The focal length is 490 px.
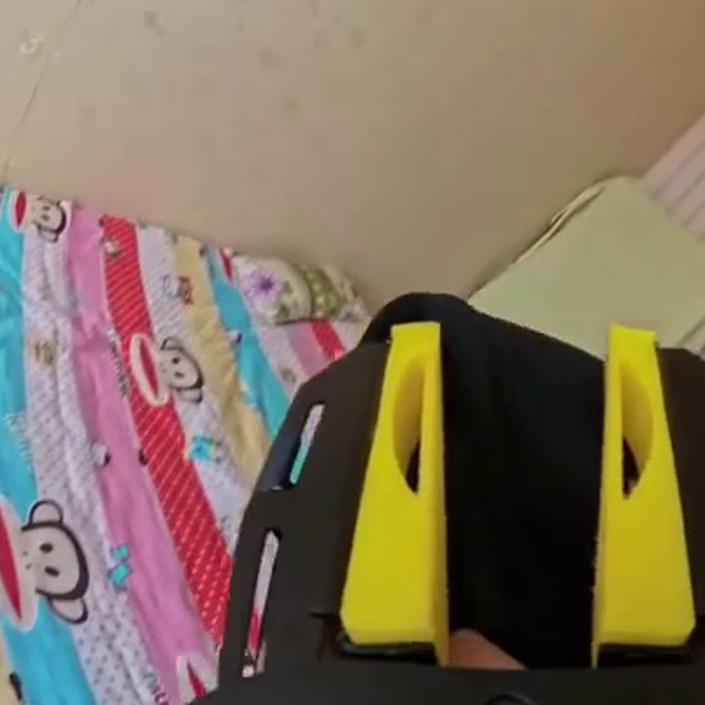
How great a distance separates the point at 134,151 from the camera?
1.13 meters

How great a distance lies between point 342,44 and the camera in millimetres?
1122

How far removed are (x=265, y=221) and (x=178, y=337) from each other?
516mm

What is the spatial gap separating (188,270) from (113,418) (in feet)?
1.73

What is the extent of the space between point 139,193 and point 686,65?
2.11m

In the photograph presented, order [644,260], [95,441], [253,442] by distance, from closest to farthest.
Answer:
[95,441] < [253,442] < [644,260]

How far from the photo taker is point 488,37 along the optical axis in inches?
48.32

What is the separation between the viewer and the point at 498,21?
119.5cm

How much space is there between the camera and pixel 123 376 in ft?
3.10

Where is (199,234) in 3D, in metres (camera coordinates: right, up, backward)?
(-0.446, 0.321, -1.393)

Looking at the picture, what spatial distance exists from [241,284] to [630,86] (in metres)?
1.63

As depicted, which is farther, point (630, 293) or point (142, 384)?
point (630, 293)

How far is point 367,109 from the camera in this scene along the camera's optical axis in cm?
130.1

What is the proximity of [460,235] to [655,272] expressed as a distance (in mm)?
860

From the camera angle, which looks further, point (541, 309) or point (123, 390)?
point (541, 309)

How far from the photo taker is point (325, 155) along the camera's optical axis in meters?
1.38

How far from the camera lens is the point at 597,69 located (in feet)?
4.75

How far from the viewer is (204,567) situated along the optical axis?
759 mm

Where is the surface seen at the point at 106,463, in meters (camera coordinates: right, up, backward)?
(-0.419, -0.177, -0.793)

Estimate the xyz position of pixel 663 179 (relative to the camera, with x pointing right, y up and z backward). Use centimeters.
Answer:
(142.0, 84.2, -191.7)

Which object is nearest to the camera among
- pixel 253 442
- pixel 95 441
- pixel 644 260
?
pixel 95 441

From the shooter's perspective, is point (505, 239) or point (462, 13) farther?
point (505, 239)

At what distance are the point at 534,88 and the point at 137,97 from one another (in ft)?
3.96
